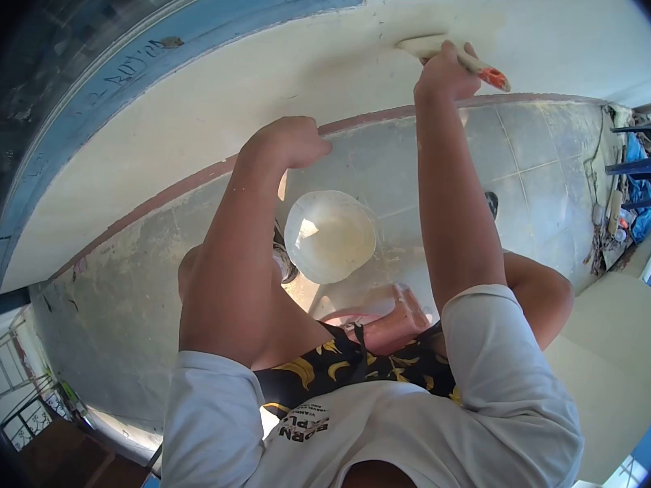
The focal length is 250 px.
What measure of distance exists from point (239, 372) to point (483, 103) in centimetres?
99.9

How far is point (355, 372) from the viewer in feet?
1.25

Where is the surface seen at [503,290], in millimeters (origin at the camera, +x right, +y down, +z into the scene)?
(176, 47, 199)

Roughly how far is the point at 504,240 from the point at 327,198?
0.64 meters

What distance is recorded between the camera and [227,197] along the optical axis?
0.696ft

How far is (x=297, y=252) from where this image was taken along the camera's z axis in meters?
0.60

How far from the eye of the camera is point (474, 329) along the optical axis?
186 millimetres

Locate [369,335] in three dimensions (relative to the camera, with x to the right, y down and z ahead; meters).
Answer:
(0.099, 0.208, 0.538)

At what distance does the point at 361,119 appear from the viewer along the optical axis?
637 mm

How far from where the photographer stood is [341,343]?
1.487 feet

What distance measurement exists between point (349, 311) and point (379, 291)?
10.9 cm

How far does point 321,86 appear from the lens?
1.299ft

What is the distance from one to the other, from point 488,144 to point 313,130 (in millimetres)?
750

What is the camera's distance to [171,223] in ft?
2.40

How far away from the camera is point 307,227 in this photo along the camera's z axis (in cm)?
62.9

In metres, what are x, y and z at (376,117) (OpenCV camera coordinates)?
(0.143, -0.364, 0.643)

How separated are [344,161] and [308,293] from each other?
15.83 inches
